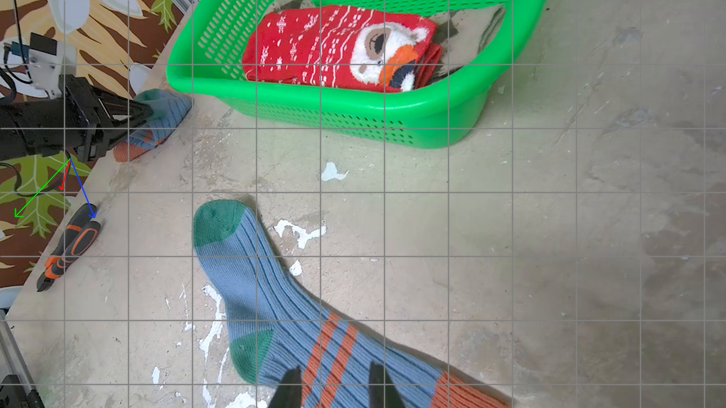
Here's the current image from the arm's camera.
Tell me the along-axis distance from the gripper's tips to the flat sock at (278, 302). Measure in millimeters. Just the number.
142
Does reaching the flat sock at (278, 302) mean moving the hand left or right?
left
